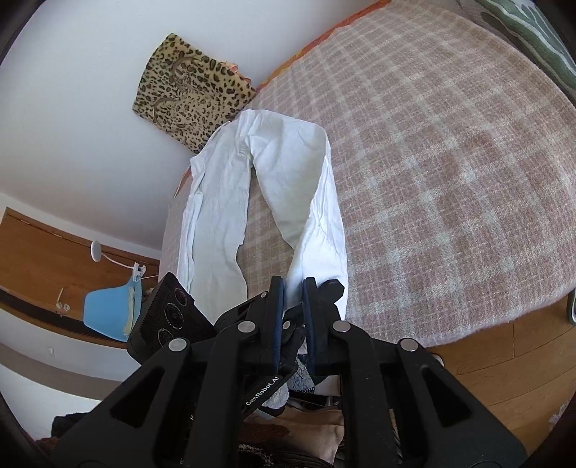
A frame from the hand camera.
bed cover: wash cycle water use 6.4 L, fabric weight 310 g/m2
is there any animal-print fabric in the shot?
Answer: Yes, there is.
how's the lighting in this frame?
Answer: It's evenly lit and bright enough to see the room clearly.
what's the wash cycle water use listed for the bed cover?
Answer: It's listed as 6.4 L.
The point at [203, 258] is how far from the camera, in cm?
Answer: Somewhere near 45.2 centimetres.
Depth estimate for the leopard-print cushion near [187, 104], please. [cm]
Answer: Depth: 56.7 centimetres.
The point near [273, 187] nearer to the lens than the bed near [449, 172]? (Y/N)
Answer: N
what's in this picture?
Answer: A fisheye view of a bedroom with a black gripper holding a pale piece of cloth at the edge of a checked bed, with a spotted cushion further up and a wooden door off to the left.
